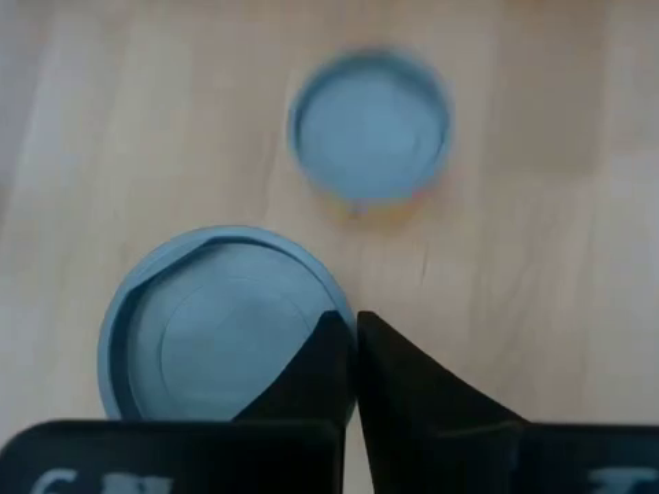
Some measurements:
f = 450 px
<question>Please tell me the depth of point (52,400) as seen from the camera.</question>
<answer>Depth: 208 mm.</answer>
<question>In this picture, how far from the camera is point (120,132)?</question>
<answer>Somewhere near 233 mm.</answer>
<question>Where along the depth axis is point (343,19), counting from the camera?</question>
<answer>232 mm.</answer>
